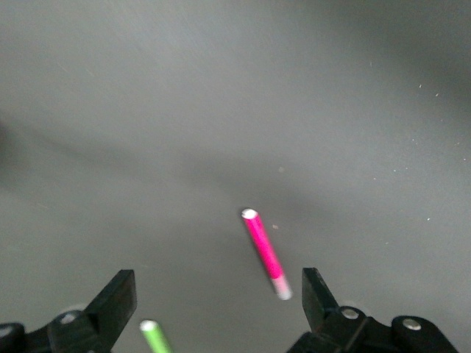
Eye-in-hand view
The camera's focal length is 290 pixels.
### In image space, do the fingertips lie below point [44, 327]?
No

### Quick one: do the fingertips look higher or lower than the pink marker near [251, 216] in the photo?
Lower

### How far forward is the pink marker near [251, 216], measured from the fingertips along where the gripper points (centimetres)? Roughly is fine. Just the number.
17

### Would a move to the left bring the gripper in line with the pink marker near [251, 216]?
No

